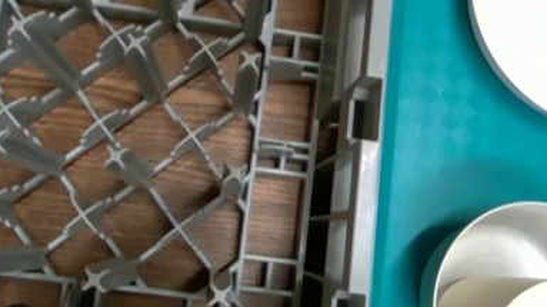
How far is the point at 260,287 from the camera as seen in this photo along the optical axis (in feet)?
0.900

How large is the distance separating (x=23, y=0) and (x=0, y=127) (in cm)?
8.5

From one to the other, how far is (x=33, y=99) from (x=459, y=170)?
270 mm

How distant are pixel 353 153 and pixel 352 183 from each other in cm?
1.4

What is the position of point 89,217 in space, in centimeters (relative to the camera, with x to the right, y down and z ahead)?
(-10.3, 3.6, 25.5)

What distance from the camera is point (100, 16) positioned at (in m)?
0.288

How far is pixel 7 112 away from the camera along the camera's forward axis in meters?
0.251

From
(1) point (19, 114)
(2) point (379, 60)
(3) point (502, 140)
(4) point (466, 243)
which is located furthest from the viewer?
(3) point (502, 140)

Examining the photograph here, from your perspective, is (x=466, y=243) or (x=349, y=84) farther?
(x=466, y=243)

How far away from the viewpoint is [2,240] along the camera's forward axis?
266mm

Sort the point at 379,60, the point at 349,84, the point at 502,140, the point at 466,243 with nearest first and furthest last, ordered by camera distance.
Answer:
the point at 379,60 < the point at 349,84 < the point at 466,243 < the point at 502,140

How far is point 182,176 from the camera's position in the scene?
28.8 centimetres

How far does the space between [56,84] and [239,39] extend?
4.43 inches

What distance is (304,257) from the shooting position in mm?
275

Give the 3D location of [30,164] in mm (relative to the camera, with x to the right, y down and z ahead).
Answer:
(-121, 6, 227)

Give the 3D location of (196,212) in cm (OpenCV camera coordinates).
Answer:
(-4.5, 3.4, 26.6)

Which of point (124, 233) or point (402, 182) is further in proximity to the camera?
point (402, 182)

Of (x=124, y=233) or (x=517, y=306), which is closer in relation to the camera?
(x=517, y=306)

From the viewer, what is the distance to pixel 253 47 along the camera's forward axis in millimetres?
304

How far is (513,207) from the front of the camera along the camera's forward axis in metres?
0.264

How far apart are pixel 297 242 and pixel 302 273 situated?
0.066 feet

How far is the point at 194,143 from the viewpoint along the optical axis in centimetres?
27.9

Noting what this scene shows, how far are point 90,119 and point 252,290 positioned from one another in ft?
0.473
